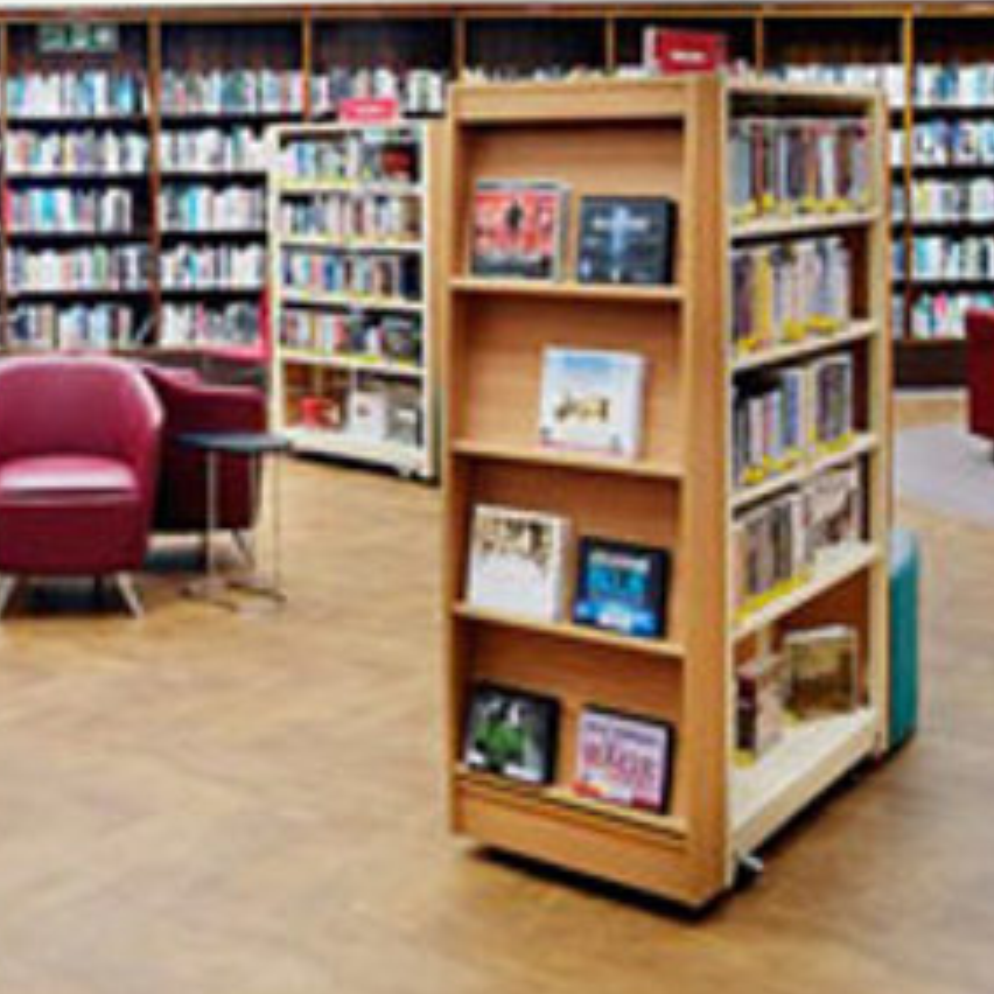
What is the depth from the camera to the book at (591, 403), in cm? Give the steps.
Opposite edges: (591, 348), (592, 457)
Physical span parallel to the image plane ≈ 25.8 cm
Span in pixels = √((592 - 591)² + (457 - 348)²) = 109 px
Focal length ≈ 1700 px
Depth = focal length · physical span / span in pixels = 1700 · 25.8 / 109 = 402.4 cm
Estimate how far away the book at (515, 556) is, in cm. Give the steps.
Opposite edges: (517, 508), (518, 620)
Physical span parallel to the image plane ≈ 27.5 cm
Span in pixels = √((518 - 517)² + (620 - 508)²) = 112 px
Depth = focal length · physical span / span in pixels = 1700 · 27.5 / 112 = 417.4 cm
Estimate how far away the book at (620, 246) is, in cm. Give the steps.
Opposite edges: (575, 240), (676, 240)
Physical span parallel to the image plane ≈ 23.7 cm
Span in pixels = 676 - 575 = 101 px
Depth = focal length · physical span / span in pixels = 1700 · 23.7 / 101 = 398.9 cm
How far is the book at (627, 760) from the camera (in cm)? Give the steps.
Opposite edges: (622, 712), (622, 809)
Physical span parallel to the image plane ≈ 22.8 cm
Span in pixels = 809 - 712 = 97 px
Depth = focal length · physical span / span in pixels = 1700 · 22.8 / 97 = 399.6 cm
